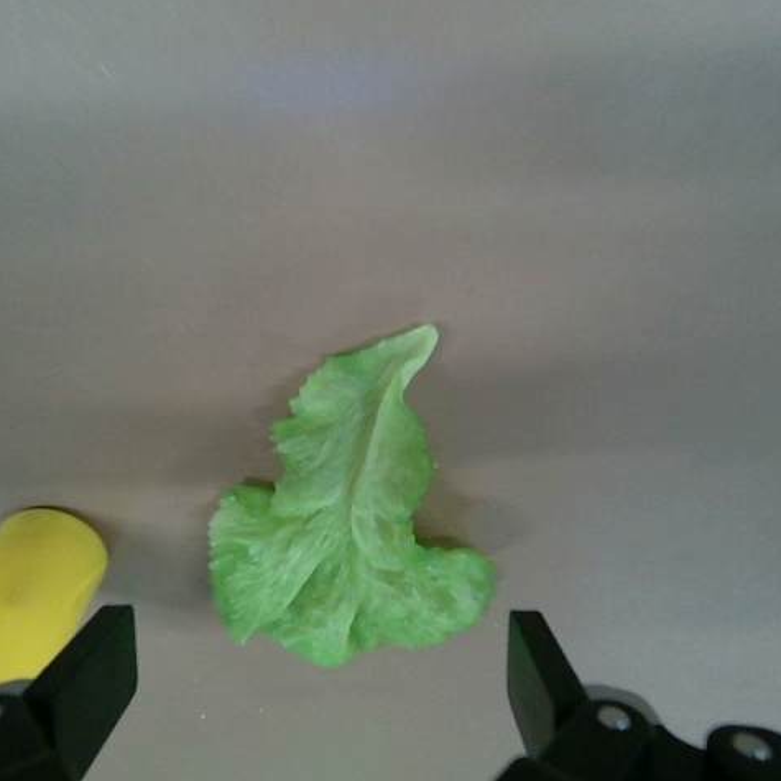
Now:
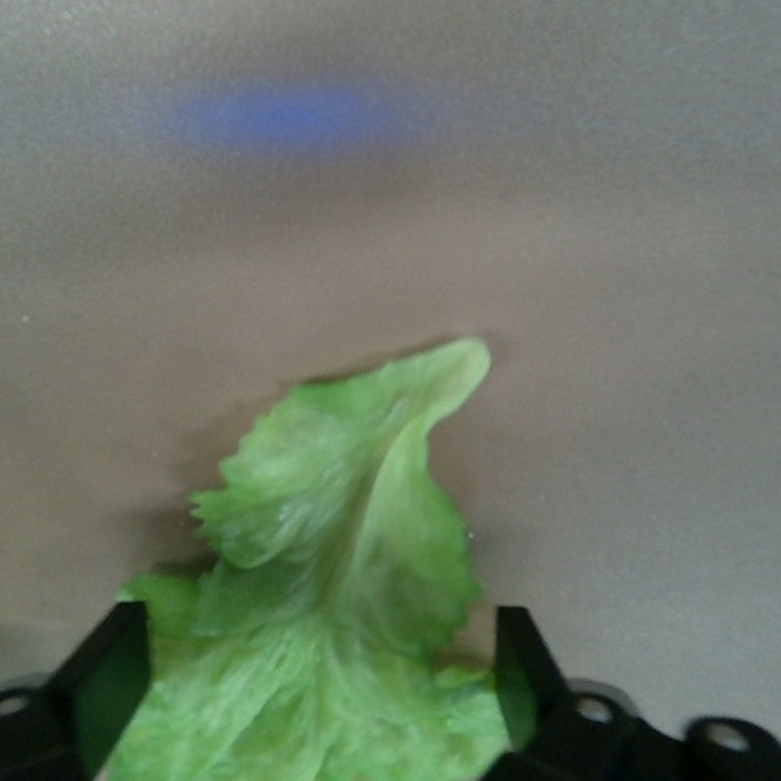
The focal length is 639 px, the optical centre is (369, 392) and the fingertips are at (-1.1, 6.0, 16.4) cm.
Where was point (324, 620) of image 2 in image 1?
[351, 508]
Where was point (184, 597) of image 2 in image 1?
[264, 497]
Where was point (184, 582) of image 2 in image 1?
[264, 490]
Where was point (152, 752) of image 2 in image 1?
[248, 595]
